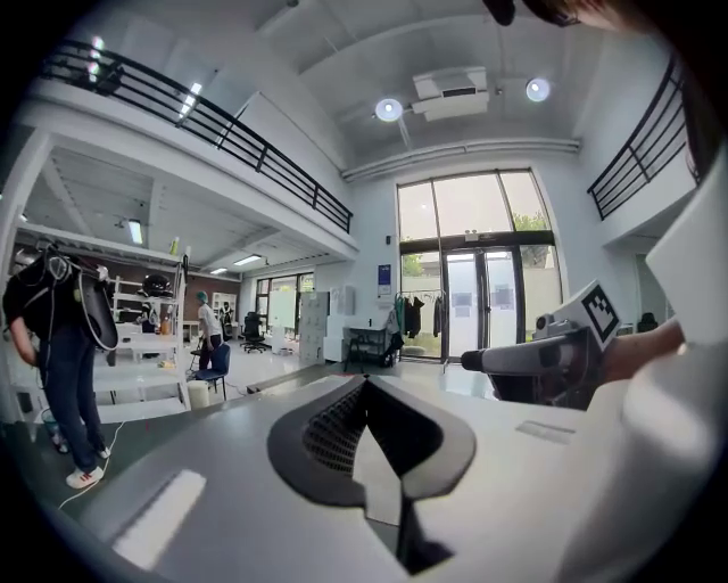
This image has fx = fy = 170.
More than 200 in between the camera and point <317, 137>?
nope
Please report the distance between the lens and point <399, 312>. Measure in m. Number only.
3.311
